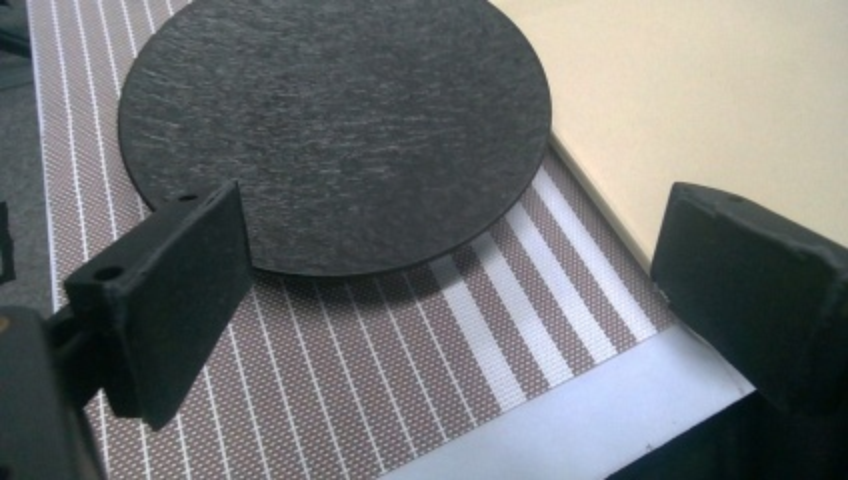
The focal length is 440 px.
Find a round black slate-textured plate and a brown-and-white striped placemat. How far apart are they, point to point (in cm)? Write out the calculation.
Round black slate-textured plate: at (361, 105), depth ~ 22.9 cm
Brown-and-white striped placemat: at (361, 369), depth ~ 17.5 cm
Difference in the image plane ~ 12.3 cm
Depth difference = 22.9 - 17.5 = 5.4 cm
Straight-line distance = sqrt(difference in the image plane**2 + depth difference**2) = sqrt(12.3**2 + 5.4**2) = 13.4 cm
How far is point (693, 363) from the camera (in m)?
0.186
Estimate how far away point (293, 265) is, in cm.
17.2
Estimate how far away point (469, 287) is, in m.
0.195
